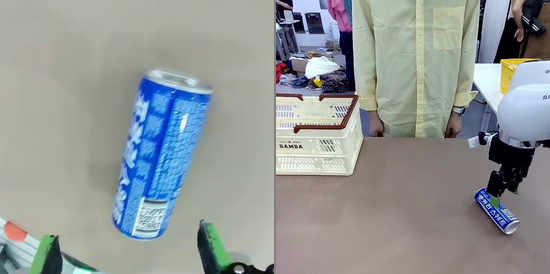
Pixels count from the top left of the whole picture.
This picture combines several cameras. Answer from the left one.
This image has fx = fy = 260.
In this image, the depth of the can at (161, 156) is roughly 7.1 inches.
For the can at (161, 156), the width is 2.0 inches.
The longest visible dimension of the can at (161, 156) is 5.6 inches.
